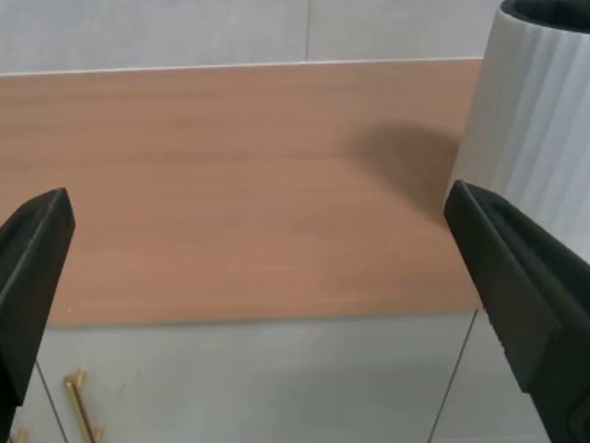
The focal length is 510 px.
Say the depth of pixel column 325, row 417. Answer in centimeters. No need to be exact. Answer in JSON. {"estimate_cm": 54}
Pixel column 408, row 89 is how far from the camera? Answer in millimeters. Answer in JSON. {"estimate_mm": 832}
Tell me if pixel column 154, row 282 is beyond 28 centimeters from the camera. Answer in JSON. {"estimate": true}
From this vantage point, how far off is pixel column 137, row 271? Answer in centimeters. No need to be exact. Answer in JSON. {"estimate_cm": 43}
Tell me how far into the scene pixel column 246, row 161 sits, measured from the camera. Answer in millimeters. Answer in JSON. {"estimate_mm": 600}
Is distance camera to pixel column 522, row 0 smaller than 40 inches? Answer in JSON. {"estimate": true}
